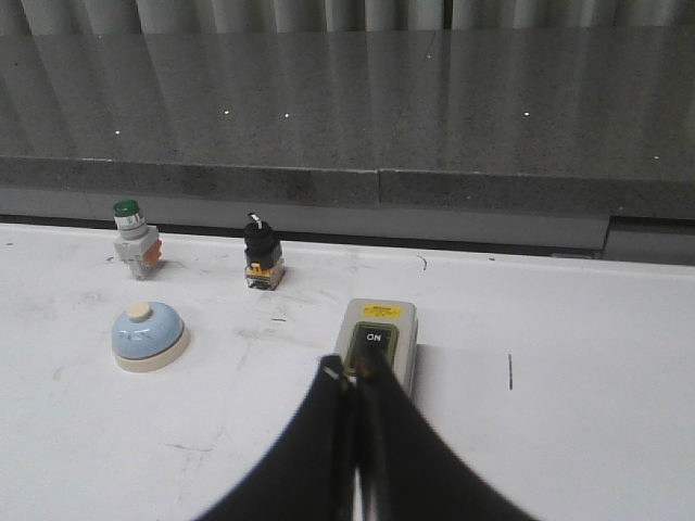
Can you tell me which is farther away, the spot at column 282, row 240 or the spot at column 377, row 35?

spot at column 377, row 35

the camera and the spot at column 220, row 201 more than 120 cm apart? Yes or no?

No.

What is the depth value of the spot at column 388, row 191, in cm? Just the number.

53.8

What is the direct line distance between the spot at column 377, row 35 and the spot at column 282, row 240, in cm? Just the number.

58.1

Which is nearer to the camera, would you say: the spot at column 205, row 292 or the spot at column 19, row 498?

spot at column 19, row 498

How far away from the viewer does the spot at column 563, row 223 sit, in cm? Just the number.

53.2

